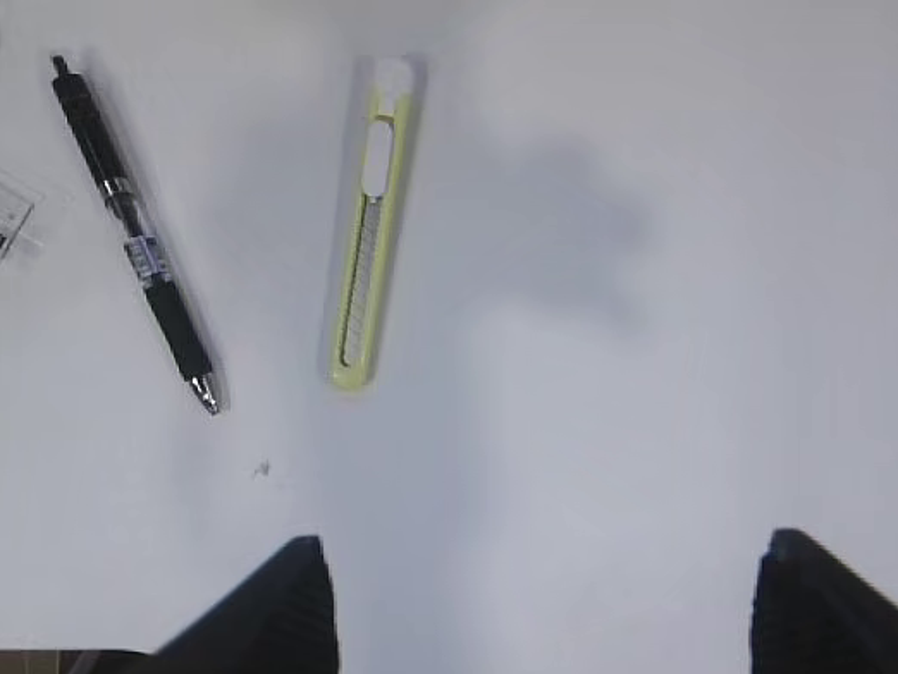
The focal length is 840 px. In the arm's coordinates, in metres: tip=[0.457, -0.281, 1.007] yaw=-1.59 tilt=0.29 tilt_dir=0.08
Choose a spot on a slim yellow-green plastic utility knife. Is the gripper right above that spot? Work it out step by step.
Slim yellow-green plastic utility knife: pixel (369, 250)
Going straight down, the gripper lands at: (545, 372)
Offset right in the image ≈ -0.068 m
Offset up in the image ≈ 0.049 m
Image right, in the arm's axes = (cos(yaw), sin(yaw)) = (cos(-1.59), sin(-1.59)) = (-0.019, -1.000)
Image up, in the arm's axes = (-sin(yaw), cos(yaw)) = (1.000, -0.019)
Move = offset right × image right + offset up × image up = -0.068 × (-0.019, -1.000) + 0.049 × (1.000, -0.019) = (0.050, 0.067) m
New position = tip + move = (0.457, -0.281) + (0.050, 0.067) = (0.507, -0.214) m
Distance to move = √(0.050² + 0.067²) = 0.084 m
Lined up (within 0.02 m)? 0.084 ≥ 0.02, so no
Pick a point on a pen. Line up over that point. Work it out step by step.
Pen: pixel (83, 116)
Going straight down, the gripper lands at: (545, 372)
Offset right in the image ≈ -0.172 m
Offset up in the image ≈ 0.098 m
Image right, in the arm's axes = (cos(yaw), sin(yaw)) = (cos(-1.59), sin(-1.59)) = (-0.019, -1.000)
Image up, in the arm's axes = (-sin(yaw), cos(yaw)) = (1.000, -0.019)
Move = offset right × image right + offset up × image up = -0.172 × (-0.019, -1.000) + 0.098 × (1.000, -0.019) = (0.101, 0.170) m
New position = tip + move = (0.457, -0.281) + (0.101, 0.170) = (0.558, -0.111) m
Distance to move = √(0.101² + 0.170²) = 0.198 m
Lined up already (within 0.02 m)? 0.198 ≥ 0.02, so no
